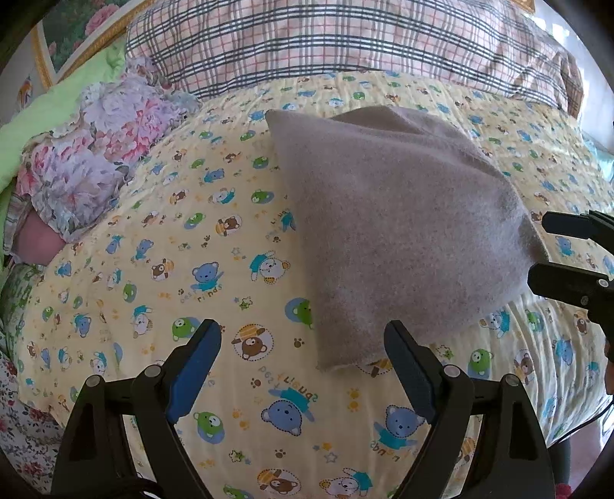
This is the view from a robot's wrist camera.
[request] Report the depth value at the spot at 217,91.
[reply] 0.458 m
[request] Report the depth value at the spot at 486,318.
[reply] 0.154 m
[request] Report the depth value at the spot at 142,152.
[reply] 0.377 m
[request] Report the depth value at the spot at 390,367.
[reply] 0.149 m
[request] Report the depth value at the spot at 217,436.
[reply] 0.132 m
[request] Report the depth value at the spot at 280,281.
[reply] 0.206 m
